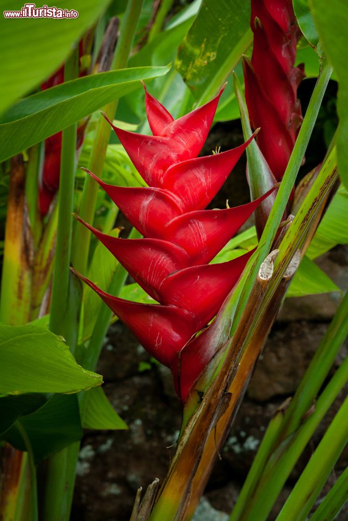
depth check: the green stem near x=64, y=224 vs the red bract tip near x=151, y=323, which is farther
the green stem

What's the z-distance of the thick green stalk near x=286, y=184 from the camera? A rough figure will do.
approx. 59 centimeters

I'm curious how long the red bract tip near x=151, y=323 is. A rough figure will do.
approx. 12 centimeters

